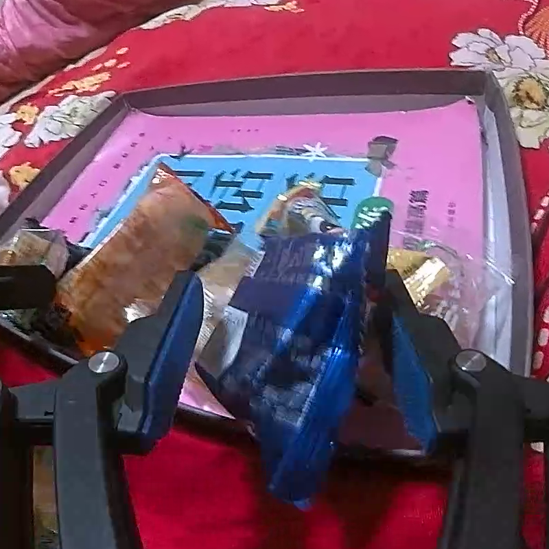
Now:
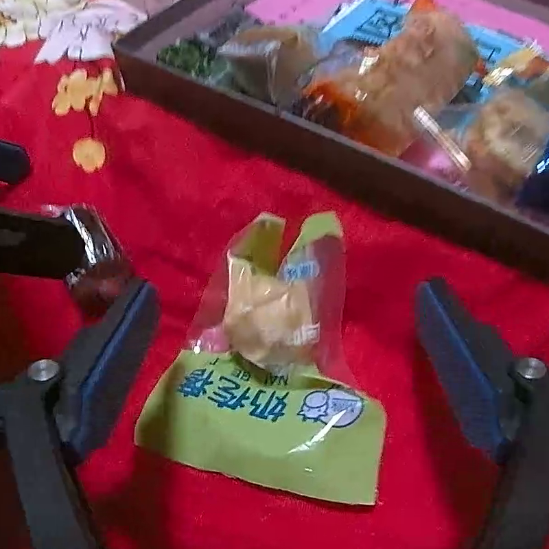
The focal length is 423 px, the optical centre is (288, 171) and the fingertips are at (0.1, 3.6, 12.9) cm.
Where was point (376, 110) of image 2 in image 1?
[87, 319]
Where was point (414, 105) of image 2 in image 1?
[127, 303]
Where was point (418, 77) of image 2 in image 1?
[129, 274]
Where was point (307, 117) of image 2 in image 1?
[53, 339]
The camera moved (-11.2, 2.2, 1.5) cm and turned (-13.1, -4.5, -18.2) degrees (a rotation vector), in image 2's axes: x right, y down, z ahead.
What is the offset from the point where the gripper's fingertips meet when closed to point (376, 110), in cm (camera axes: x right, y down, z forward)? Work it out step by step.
Match in image 1: (87, 319)
Lens distortion: too large to triangulate
Depth ≈ 15.3 cm
Right of the camera = (x − centre x) × depth ÷ focal length = (376 − 288) × 15.3 ÷ 423 = 3.2 cm
Down from the camera = (y − centre y) × depth ÷ focal length = (110 − 171) × 15.3 ÷ 423 = -2.2 cm
From the fingertips = (right, down, depth) − fingertips = (3.2, -2.2, 15.3) − (0.1, 3.6, 12.9) = (3.1, -5.8, 2.4) cm
Between the fingers? no
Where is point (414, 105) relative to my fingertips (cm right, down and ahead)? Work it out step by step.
Match in image 1: (127, 303)
Lens distortion: too large to triangulate
Depth ≈ 16.1 cm
Right of the camera ≈ 5.0 cm
Down from the camera ≈ -2.6 cm
From the fingertips = (right, down, depth) − fingertips = (5.0, -2.6, 16.1) − (0.1, 3.6, 12.9) = (4.9, -6.2, 3.2) cm
Between the fingers? no
